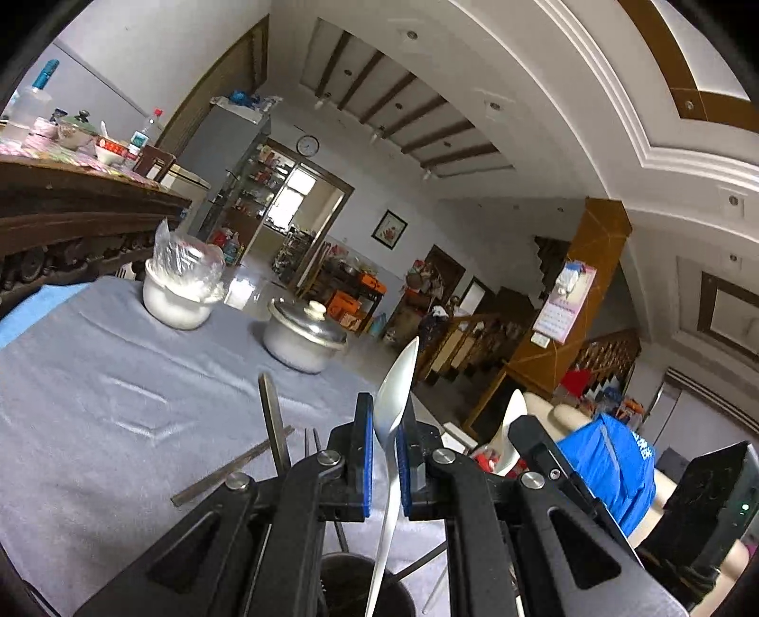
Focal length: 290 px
Which half of the frame is the better place to drop a tool that must not touch the part of the blue garment at (612, 465), left or right? Left
To move the blue garment at (612, 465) toward the frame edge it is already nearest, should the wrist yaw left or right? Left
